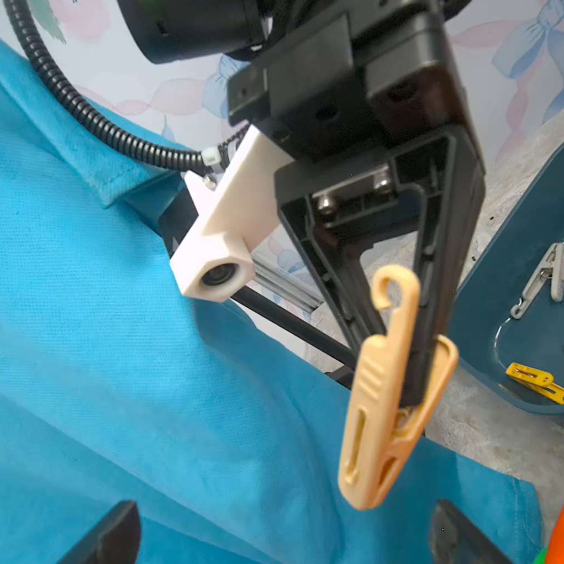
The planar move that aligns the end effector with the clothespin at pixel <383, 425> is 2.8 cm right and 1.0 cm up.
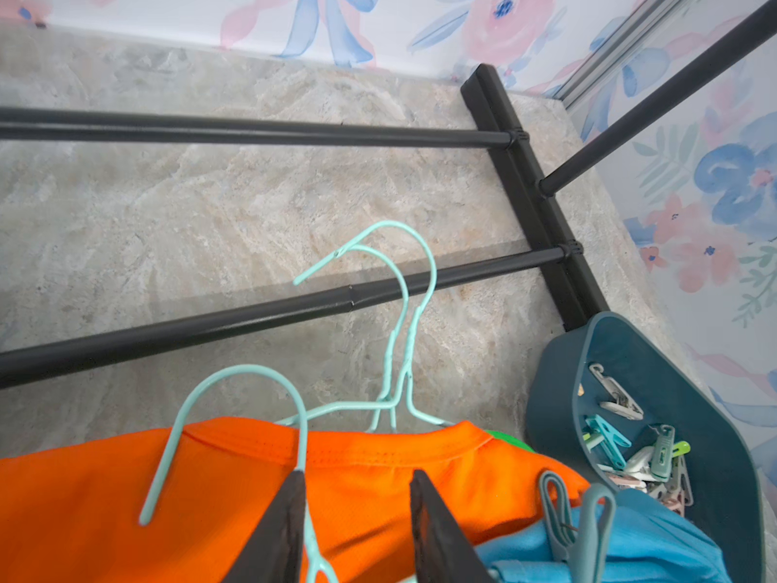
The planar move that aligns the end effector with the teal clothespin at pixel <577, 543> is 10.7 cm right and 8.4 cm down.
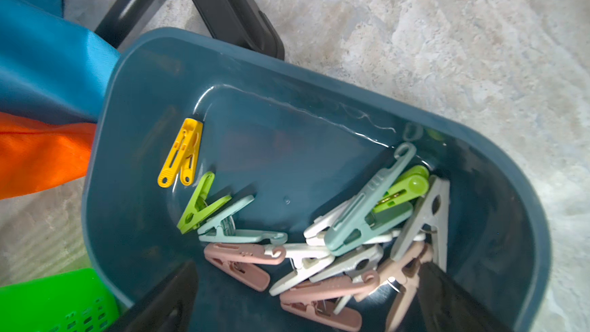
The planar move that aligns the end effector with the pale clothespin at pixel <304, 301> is 0.6 cm left and 7.3 cm down.
